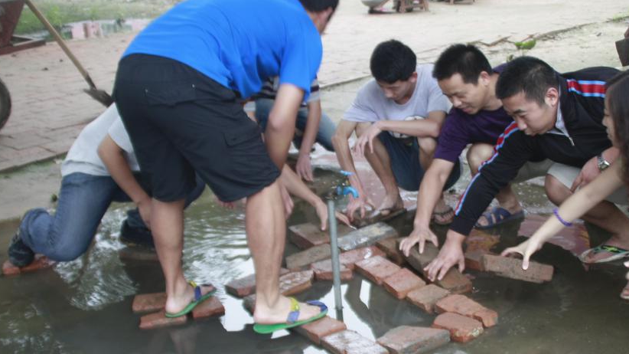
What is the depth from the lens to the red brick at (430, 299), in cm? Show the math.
Opposite edges: (406, 298), (450, 293)
True size across the view ≈ 20.3 cm
Size in pixels = √((450 - 406)² + (298 - 293)²) = 44 px
Focal length ≈ 770 px
Distance from the camera = focal length × true size / size in pixels = 770 × 20.3 / 44 = 355.2 cm
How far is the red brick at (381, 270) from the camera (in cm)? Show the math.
Opposite edges: (355, 265), (401, 268)
True size across the view ≈ 23.1 cm
Size in pixels = √((401 - 355)² + (268 - 265)²) = 46 px
Distance from the camera = focal length × true size / size in pixels = 770 × 23.1 / 46 = 386.7 cm
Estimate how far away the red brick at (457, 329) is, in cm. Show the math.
Opposite edges: (434, 319), (482, 333)
True size across the view ≈ 21.1 cm
Size in pixels = √((482 - 434)² + (333 - 319)²) = 50 px
Distance from the camera = focal length × true size / size in pixels = 770 × 21.1 / 50 = 324.9 cm
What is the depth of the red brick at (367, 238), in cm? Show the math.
Opposite edges: (338, 247), (393, 227)
True size across the view ≈ 31.5 cm
Size in pixels = √((393 - 338)² + (247 - 227)²) = 59 px
Distance from the camera = focal length × true size / size in pixels = 770 × 31.5 / 59 = 411.1 cm
